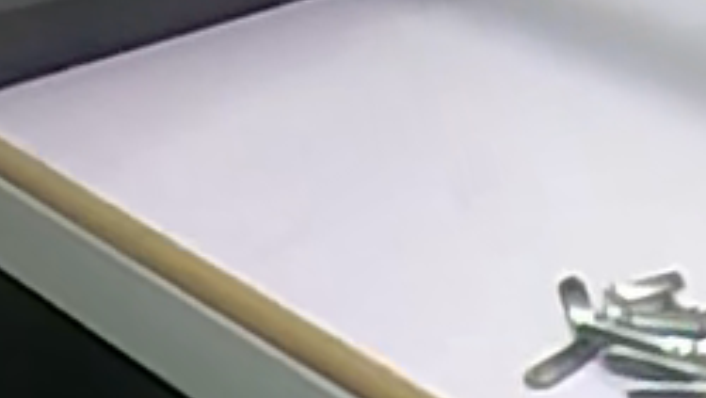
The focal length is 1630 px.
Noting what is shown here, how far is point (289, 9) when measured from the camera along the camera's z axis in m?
0.698

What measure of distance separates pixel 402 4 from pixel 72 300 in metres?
0.211

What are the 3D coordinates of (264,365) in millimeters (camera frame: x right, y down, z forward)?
(-29, 54, 525)

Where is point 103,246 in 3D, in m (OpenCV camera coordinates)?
(-0.088, 0.017, 0.574)

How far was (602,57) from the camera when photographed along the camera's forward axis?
0.683m

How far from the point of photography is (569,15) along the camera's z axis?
0.727 m

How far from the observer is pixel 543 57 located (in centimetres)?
67.4

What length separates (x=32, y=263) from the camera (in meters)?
0.620

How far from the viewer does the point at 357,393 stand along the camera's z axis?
494 millimetres

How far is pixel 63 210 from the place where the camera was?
58.6cm

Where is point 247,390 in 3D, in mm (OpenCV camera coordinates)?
(-35, 63, 540)

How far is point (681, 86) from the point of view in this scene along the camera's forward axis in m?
0.647

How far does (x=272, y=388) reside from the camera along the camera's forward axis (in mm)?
528
